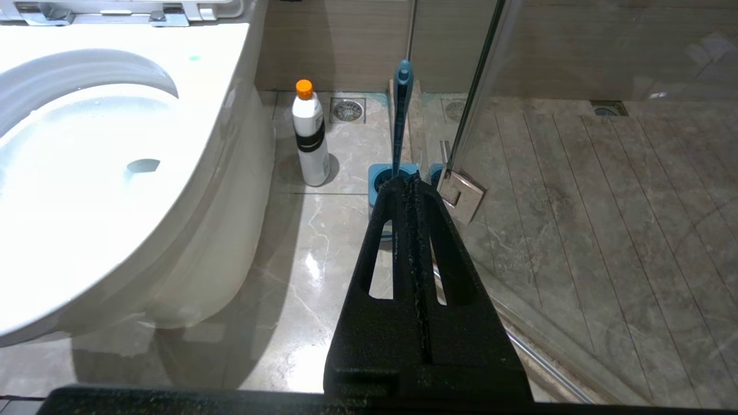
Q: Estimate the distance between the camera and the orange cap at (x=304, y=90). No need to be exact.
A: Approx. 26 inches
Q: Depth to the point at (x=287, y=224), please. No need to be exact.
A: Approx. 31 inches
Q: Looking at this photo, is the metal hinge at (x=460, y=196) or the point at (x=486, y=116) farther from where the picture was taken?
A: The metal hinge at (x=460, y=196)
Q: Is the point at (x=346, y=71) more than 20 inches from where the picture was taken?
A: Yes
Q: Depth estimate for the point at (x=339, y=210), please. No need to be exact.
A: Approx. 32 inches
